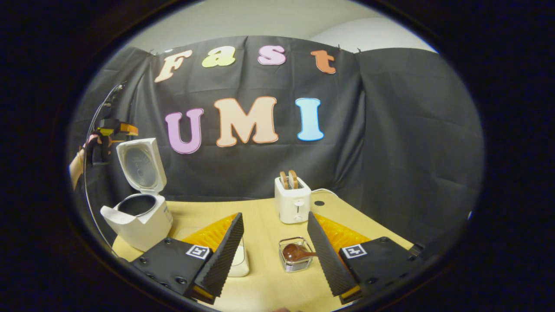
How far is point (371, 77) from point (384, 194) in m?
0.995

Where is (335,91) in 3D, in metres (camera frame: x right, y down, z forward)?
(0.401, -0.549, 0.814)

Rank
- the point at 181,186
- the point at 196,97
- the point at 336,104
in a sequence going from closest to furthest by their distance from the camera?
the point at 196,97 < the point at 181,186 < the point at 336,104

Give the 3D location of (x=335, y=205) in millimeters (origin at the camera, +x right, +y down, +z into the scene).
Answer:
(291, 264, 631)

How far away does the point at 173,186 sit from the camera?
701 mm

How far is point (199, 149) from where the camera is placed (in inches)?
27.87

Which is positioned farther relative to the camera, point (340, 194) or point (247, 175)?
point (340, 194)

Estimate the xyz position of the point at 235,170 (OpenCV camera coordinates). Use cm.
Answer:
(-24.9, 7.1, 77.3)

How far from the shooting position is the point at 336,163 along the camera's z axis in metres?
0.859

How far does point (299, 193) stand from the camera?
485mm

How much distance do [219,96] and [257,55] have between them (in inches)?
17.32

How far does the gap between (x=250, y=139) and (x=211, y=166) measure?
0.943 ft

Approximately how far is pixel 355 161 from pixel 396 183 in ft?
1.170

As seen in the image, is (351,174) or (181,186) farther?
(351,174)

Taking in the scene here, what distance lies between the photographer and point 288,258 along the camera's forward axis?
0.248 m

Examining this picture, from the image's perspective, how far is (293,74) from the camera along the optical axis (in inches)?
29.82

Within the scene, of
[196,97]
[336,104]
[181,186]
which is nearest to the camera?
[196,97]

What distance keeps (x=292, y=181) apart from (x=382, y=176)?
679mm

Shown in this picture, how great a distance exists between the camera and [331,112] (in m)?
0.820

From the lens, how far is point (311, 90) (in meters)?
0.793

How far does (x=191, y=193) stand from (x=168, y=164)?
0.846ft

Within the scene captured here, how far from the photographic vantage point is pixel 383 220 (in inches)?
27.50

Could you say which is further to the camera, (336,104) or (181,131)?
(336,104)
